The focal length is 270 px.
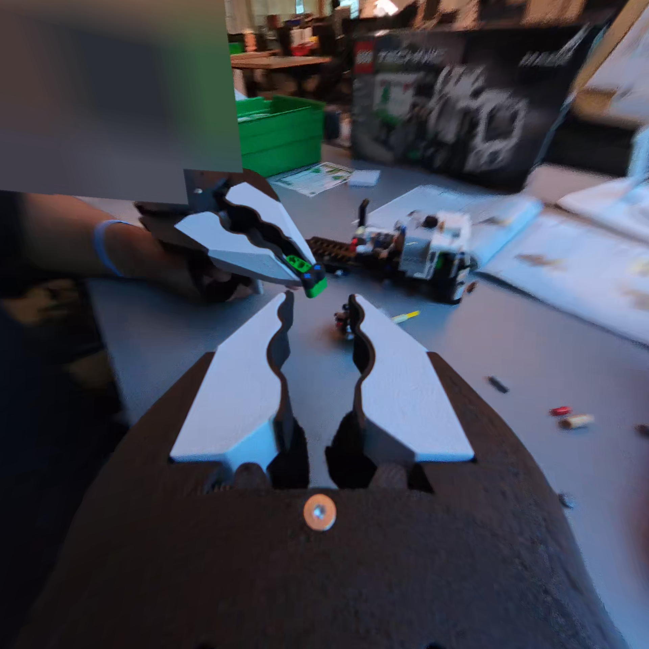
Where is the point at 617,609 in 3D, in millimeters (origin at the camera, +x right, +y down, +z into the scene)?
(143, 139, 133)

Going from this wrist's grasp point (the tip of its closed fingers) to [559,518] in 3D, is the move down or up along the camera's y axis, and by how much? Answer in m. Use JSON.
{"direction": "down", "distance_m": 0.052}

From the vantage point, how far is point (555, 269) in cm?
30.6

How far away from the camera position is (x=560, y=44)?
0.339 meters

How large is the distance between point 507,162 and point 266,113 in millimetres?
545

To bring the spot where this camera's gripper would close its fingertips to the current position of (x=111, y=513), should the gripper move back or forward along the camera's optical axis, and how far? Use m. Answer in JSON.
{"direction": "back", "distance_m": 0.099}

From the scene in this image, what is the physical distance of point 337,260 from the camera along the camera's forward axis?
1.094ft

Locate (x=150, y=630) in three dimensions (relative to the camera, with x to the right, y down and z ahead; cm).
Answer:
(-2.4, 4.2, 3.8)

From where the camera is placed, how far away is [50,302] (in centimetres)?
117.3

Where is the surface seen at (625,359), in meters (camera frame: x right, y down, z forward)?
(0.252, 0.029, 0.227)

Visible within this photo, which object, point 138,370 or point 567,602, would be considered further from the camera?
point 138,370

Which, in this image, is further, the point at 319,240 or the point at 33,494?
the point at 319,240

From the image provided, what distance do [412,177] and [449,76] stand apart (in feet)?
0.475

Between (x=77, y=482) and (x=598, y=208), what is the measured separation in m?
0.658

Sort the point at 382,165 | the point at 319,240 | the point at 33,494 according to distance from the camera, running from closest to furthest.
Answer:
the point at 33,494
the point at 319,240
the point at 382,165

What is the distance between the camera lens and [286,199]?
48.0cm

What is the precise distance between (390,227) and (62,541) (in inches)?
16.94

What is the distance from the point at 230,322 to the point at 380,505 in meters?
0.255

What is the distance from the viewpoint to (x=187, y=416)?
7.2cm

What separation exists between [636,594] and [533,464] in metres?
0.168

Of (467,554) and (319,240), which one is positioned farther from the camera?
(319,240)

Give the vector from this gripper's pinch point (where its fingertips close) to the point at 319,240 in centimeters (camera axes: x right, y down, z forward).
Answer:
(-0.6, -8.9, 18.3)

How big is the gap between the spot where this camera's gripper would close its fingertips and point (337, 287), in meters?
0.161

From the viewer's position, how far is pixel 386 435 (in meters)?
0.067

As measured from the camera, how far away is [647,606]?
133 millimetres

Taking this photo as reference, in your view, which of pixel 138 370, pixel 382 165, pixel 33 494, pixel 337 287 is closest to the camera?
pixel 33 494

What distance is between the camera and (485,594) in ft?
0.133
